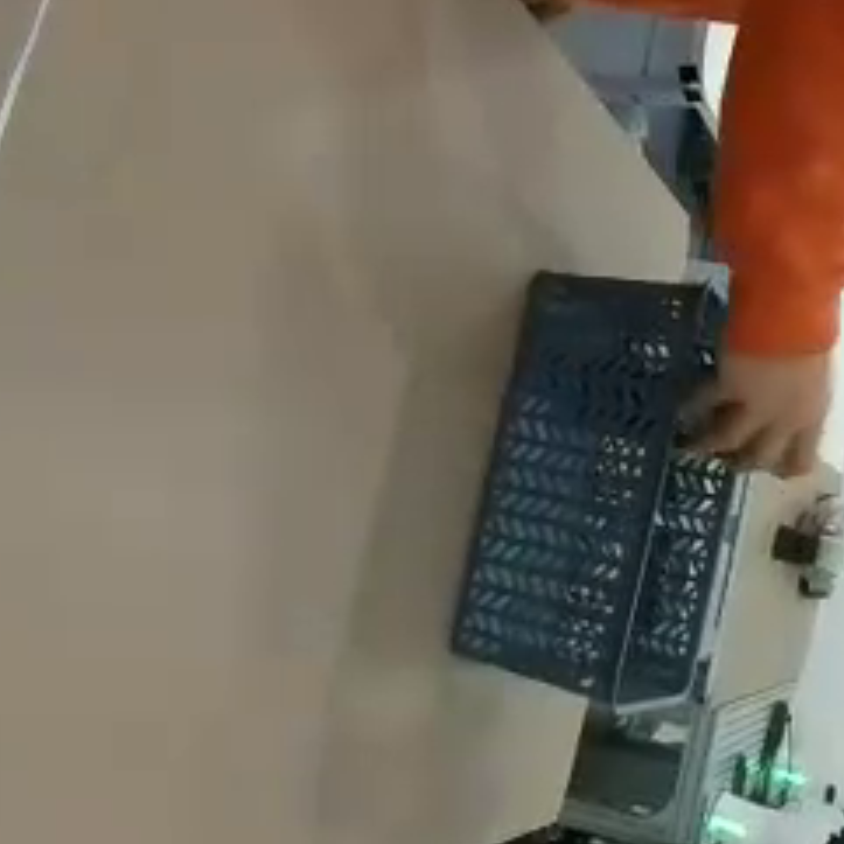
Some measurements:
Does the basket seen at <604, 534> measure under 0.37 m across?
yes

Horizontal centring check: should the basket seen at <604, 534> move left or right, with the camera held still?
left

